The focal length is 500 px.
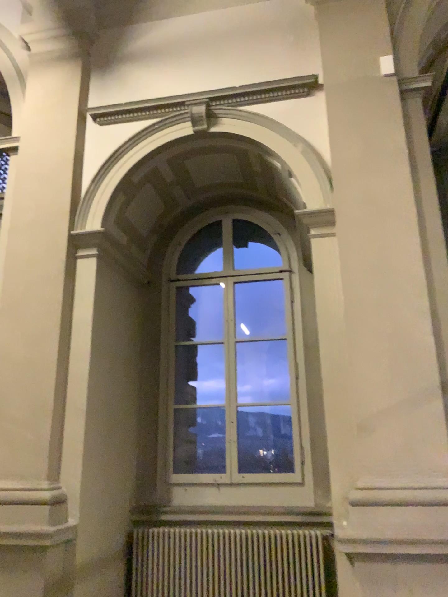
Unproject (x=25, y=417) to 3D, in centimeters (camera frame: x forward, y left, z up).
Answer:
(363, 144, -91)

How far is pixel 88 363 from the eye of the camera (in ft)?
12.4

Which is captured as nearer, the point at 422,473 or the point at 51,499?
the point at 422,473

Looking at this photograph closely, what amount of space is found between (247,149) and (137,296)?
67.4 inches

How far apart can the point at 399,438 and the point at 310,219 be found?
178 cm

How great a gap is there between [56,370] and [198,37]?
10.5ft

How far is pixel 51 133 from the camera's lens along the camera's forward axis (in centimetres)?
438

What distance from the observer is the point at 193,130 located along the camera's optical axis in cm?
418

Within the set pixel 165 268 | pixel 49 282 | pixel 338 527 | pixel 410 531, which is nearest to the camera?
pixel 410 531

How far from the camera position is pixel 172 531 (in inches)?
161

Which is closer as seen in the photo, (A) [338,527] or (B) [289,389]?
(A) [338,527]

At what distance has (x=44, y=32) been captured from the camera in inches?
185

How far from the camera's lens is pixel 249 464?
4445mm

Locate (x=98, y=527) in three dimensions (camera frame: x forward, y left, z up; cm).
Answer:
(368, 92, -174)

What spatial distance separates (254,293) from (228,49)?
224 cm

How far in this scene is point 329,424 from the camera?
3354mm

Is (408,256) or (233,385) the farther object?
(233,385)

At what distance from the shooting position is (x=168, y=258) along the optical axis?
4.97 metres

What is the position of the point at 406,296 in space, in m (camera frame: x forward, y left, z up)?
(3.30, -1.21, -0.03)

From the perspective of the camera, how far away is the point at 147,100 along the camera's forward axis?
4.42 meters

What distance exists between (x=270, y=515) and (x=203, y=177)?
308cm

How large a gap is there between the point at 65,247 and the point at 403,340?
2633 millimetres

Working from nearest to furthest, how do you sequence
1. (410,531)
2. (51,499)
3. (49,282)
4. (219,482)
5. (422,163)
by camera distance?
(410,531) → (51,499) → (422,163) → (49,282) → (219,482)
